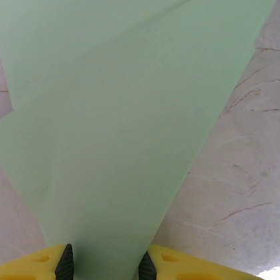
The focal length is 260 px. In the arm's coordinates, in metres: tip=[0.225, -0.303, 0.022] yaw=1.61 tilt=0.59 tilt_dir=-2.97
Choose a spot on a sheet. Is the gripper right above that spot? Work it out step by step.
Sheet: pixel (121, 133)
Spot straight below the gripper: (106, 255)
Error right in the picture ≈ 0.006 m
Error up in the picture ≈ 0.046 m
Picture right, in the arm's axes = (cos(yaw), sin(yaw)) = (cos(1.61), sin(1.61)) = (-0.039, 0.999)
Picture up, in the arm's axes = (-sin(yaw), cos(yaw)) = (-0.999, -0.039)
Move = error right × picture right + error up × picture up = 0.006 × (-0.039, 0.999) + 0.046 × (-0.999, -0.039) = (-0.046, 0.004) m
New position = tip + move = (0.225, -0.303) + (-0.046, 0.004) = (0.179, -0.299) m
Length of the move = √((-0.046)² + 0.004²) = 0.046 m
Lined up (within 0.02 m)? 0.046 ≥ 0.02, so no
